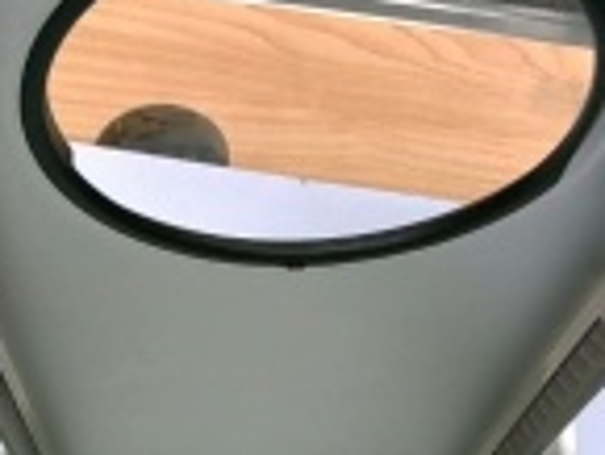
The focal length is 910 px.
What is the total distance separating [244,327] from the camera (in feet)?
0.314

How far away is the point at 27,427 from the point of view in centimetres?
12.2

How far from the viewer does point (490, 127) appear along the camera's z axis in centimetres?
33.3

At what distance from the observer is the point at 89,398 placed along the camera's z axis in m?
0.112

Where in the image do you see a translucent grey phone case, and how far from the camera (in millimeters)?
(323, 185), 303 millimeters

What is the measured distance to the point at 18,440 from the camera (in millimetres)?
122

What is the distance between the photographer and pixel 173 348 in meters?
0.098

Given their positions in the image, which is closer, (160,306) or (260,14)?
(160,306)

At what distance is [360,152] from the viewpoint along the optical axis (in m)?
0.321

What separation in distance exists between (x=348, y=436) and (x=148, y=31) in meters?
0.252

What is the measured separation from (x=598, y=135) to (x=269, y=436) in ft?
0.243

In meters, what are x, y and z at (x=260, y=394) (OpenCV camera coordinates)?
(-0.005, 0.020, 0.113)

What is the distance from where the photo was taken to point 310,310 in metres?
0.093

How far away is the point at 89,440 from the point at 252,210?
0.165 metres

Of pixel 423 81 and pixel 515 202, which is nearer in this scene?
pixel 515 202

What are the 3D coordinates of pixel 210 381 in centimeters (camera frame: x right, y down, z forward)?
(-1.1, 1.8, 10.8)

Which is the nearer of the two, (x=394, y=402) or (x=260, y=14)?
(x=394, y=402)

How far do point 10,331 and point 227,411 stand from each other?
35mm
